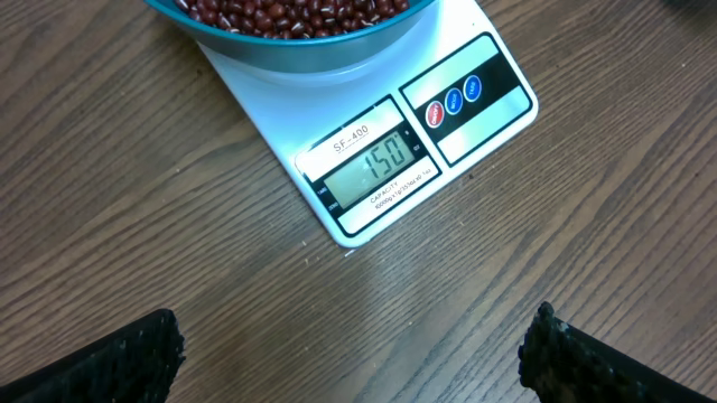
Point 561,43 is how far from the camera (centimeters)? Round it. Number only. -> 25
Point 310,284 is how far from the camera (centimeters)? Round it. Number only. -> 22
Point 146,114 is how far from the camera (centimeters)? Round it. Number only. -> 22
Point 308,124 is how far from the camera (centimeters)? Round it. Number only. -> 20
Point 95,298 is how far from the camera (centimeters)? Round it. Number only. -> 21
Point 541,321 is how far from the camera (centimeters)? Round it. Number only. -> 9
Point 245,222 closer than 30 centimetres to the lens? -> yes
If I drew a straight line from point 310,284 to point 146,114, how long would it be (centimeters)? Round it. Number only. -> 14
